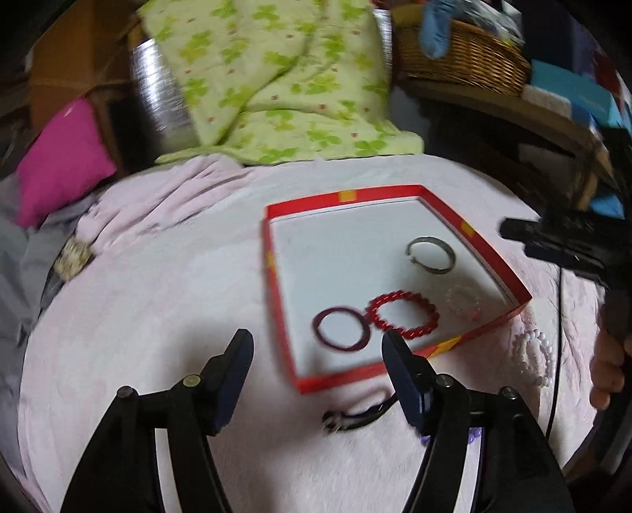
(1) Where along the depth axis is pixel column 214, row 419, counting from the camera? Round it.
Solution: Around 6 centimeters
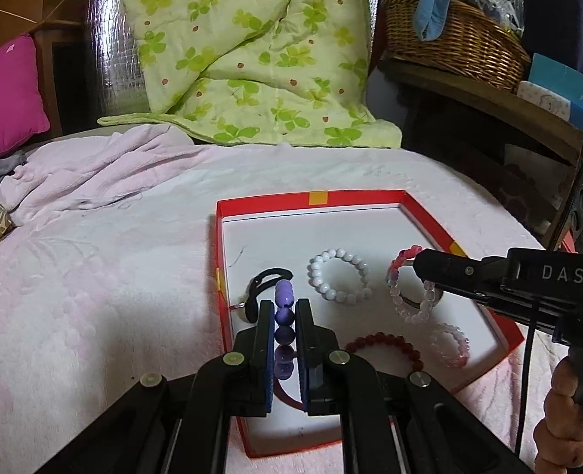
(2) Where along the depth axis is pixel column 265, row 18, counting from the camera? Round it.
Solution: Around 59 centimeters
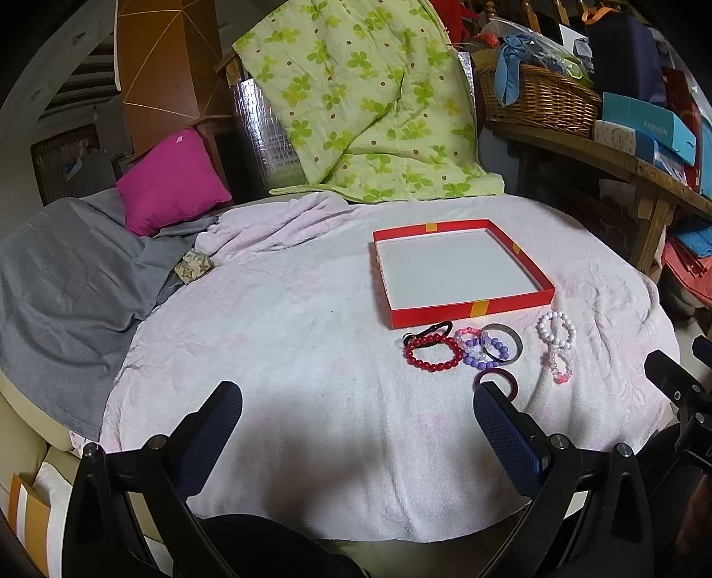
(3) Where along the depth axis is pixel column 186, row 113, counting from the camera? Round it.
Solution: Around 69 centimeters
